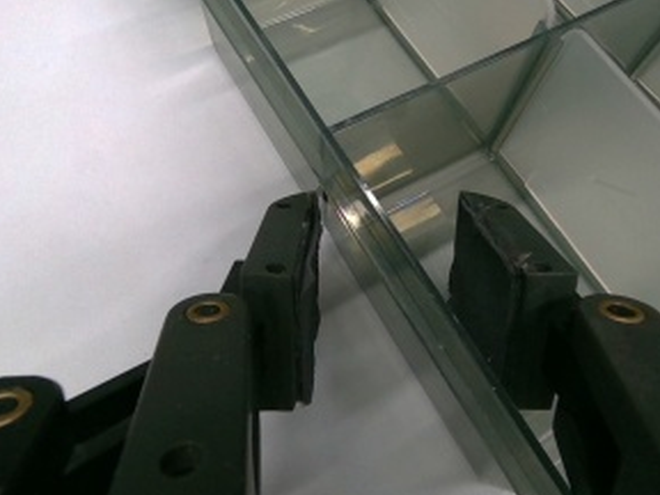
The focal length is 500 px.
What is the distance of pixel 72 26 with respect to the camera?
0.138 meters

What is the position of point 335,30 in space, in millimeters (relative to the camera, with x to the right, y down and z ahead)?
(2, -61, 138)

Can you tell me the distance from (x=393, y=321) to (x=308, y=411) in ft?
0.082

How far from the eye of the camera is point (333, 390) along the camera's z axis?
0.103 metres

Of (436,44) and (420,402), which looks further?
(436,44)

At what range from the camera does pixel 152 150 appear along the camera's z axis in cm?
12.4

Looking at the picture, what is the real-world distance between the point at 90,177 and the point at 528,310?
103mm

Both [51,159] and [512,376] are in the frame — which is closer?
[512,376]

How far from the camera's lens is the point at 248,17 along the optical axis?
0.273 feet

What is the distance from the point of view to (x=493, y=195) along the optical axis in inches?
4.69

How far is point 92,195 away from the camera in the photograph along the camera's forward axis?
0.119 m

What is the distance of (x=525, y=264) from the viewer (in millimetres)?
69

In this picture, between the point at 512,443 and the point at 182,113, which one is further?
the point at 182,113

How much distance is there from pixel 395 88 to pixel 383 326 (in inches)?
2.52

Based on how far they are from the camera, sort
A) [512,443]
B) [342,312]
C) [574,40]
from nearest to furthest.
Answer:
[512,443] → [574,40] → [342,312]

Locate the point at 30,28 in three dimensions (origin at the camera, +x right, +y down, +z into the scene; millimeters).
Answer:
(-82, -60, 138)

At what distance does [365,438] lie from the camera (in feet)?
0.328

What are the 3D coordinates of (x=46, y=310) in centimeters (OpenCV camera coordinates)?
(-6.0, 1.3, 10.9)

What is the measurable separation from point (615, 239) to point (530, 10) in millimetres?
48

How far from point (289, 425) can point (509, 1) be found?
0.309 ft

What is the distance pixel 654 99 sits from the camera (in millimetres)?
128

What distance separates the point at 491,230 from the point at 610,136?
3.2cm

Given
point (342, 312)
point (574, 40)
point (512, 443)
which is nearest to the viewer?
point (512, 443)
